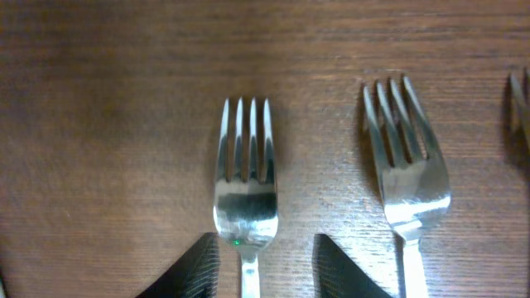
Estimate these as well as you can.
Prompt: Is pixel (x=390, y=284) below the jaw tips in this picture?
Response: yes

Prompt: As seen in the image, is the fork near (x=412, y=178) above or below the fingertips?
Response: above

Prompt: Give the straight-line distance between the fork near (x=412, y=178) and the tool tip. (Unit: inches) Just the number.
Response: 2.5

